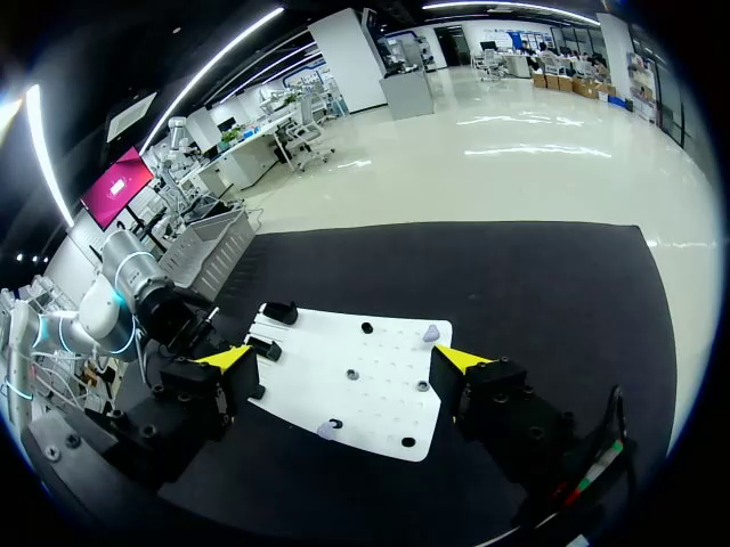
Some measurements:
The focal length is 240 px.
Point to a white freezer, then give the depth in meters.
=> not in view
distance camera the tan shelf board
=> not in frame
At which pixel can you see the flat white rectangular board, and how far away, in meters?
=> (366, 393), 0.233m
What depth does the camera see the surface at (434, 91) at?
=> 3.795m
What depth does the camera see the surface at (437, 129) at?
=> 2.547m
